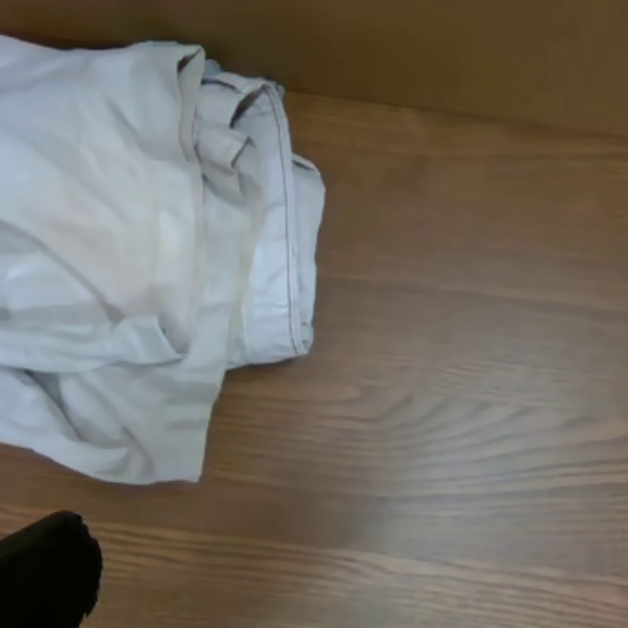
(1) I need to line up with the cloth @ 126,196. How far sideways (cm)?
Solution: Left: 16.9 cm
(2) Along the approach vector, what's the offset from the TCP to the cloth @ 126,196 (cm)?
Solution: ~33.0 cm
